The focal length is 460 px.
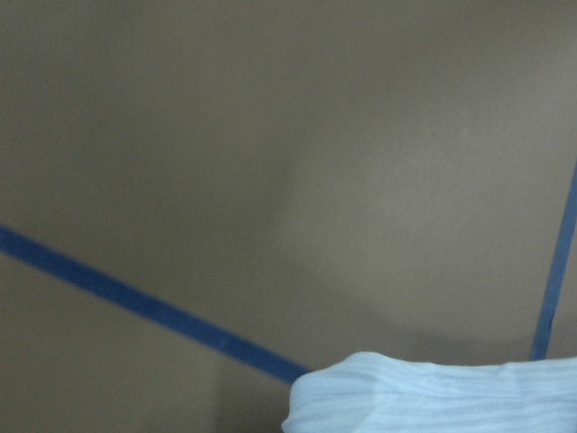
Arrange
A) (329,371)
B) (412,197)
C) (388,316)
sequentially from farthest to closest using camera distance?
(412,197) → (388,316) → (329,371)

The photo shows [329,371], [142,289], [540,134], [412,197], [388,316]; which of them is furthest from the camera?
[540,134]

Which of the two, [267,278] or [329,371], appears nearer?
[329,371]

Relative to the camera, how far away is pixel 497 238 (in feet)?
0.880

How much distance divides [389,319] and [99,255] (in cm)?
14.7

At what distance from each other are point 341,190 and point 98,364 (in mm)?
146

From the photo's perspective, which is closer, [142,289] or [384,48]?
[142,289]

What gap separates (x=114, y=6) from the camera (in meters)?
0.243

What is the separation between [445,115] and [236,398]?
199 mm

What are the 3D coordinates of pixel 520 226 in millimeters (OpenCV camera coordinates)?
(138, 6, 275)

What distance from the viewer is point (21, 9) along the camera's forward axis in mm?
231

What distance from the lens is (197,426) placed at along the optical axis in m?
0.207

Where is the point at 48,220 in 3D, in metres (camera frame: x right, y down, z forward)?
(-0.111, 0.002, 0.212)

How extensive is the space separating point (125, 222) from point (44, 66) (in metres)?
0.088

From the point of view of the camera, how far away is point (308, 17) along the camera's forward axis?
27.2 cm

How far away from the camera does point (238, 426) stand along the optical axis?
0.692 ft

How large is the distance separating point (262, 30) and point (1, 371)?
213 mm

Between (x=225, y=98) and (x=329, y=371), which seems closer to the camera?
(x=329, y=371)

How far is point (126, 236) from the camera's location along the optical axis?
218 millimetres

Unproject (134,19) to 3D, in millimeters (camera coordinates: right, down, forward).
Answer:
(-81, -104, 245)

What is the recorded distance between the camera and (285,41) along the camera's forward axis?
0.265m

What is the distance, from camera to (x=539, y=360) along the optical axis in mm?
256

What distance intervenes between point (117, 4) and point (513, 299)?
0.884 feet
